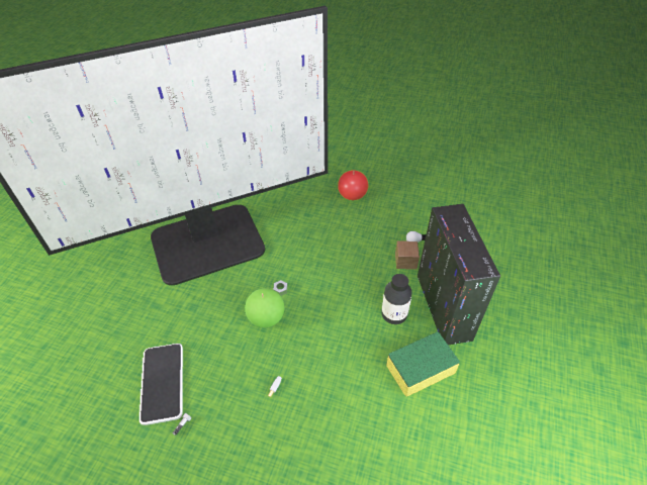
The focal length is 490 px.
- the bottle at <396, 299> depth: 87 centimetres
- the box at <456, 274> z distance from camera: 78 centimetres
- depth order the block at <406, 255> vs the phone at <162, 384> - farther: the block
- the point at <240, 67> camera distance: 81 centimetres
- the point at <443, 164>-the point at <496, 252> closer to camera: the point at <496, 252>
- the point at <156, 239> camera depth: 106 centimetres
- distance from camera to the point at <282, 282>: 98 centimetres
